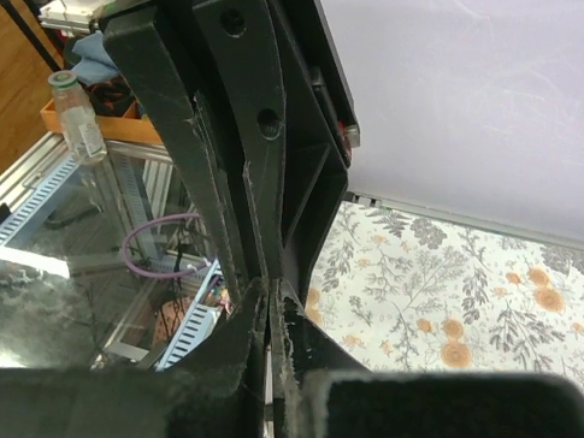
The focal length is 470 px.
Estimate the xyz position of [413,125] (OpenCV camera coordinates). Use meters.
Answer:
(0.197, -0.151, 0.776)

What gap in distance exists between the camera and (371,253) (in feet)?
2.453

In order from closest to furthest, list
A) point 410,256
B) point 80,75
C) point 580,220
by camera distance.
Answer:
point 410,256, point 580,220, point 80,75

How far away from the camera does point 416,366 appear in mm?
614

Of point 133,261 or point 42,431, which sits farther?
point 133,261

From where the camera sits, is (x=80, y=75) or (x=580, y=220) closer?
(x=580, y=220)

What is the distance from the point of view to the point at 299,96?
0.172m

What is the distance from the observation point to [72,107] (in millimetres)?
814

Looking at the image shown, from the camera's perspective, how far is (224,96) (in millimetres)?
162

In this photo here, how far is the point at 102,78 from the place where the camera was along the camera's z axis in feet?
3.134

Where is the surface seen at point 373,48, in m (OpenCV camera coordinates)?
(0.121, -0.252, 0.707)

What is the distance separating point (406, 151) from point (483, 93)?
0.155 m

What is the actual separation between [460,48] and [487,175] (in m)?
0.226

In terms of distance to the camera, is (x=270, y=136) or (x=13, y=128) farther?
(x=13, y=128)

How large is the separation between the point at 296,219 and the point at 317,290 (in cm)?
52.7

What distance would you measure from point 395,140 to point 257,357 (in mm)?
757

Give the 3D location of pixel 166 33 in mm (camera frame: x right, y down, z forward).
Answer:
(-40, -59, 148)

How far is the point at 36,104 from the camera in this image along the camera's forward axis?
7.360 ft

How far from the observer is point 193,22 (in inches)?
5.86

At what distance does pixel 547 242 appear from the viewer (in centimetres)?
77.6

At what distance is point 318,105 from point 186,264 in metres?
0.588

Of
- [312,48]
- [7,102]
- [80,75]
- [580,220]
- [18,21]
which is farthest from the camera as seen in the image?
[7,102]

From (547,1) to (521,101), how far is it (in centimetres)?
14.0
